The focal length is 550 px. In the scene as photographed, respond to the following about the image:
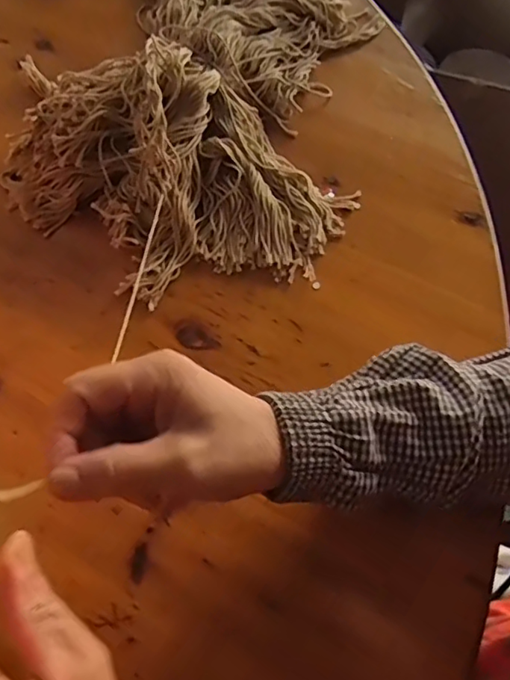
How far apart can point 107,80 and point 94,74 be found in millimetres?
21

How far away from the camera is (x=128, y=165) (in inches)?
16.37

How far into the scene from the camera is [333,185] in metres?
0.454

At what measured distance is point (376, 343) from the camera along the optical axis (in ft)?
1.284

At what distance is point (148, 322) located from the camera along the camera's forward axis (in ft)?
1.293

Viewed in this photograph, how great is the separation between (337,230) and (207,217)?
103 millimetres

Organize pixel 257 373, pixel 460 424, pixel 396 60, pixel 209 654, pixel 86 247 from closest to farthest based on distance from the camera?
pixel 460 424, pixel 209 654, pixel 257 373, pixel 86 247, pixel 396 60

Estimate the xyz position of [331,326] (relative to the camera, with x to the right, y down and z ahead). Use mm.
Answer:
(56, -10, 396)

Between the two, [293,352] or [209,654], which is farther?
[293,352]

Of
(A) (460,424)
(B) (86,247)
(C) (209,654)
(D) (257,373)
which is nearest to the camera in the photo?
(A) (460,424)

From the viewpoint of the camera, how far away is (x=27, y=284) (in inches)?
16.07

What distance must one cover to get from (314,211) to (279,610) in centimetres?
27.8

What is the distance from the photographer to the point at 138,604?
32.0 cm

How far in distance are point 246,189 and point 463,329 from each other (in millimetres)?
198

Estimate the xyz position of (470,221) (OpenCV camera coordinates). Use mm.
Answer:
(177, -97, 442)

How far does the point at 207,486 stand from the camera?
238 millimetres

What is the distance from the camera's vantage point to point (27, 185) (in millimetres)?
419

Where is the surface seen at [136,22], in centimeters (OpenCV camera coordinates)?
(-11.7, -31.1, 52.9)

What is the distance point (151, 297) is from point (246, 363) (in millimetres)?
85

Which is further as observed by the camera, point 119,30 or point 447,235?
point 119,30

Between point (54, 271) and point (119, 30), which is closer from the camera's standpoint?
point (54, 271)

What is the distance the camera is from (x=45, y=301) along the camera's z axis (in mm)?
402

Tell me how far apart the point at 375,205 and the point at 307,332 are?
133 millimetres
